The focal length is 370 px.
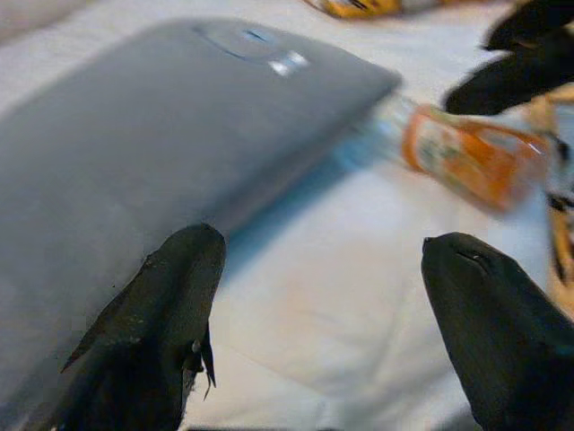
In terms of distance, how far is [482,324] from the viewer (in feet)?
0.239

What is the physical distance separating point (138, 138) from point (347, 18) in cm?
38.4

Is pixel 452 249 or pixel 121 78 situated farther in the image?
pixel 121 78

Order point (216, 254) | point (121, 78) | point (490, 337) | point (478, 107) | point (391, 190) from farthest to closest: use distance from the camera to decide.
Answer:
point (391, 190), point (121, 78), point (478, 107), point (216, 254), point (490, 337)

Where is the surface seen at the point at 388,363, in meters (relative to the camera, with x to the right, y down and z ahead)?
(0.070, 0.103, 0.260)

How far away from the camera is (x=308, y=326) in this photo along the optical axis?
27.1 cm

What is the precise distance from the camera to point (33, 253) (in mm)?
213

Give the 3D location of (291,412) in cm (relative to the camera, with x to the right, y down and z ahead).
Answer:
(0.1, 13.5, 25.6)

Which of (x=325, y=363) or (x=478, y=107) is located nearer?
(x=478, y=107)

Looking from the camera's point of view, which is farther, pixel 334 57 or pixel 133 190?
pixel 334 57

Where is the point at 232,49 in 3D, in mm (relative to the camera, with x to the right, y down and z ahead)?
(-41, -120, 262)

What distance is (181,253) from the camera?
79 mm

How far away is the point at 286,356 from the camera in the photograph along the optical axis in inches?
10.46

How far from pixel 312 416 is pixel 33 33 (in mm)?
1049

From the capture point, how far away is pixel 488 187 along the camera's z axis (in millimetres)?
273

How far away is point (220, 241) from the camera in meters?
0.101

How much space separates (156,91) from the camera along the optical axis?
24.6 cm

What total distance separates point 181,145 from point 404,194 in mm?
184

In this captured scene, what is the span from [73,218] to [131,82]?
103 mm

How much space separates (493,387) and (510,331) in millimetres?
13

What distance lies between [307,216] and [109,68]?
0.628 ft

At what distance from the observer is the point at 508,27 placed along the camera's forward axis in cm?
21.5

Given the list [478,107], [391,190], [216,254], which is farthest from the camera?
[391,190]
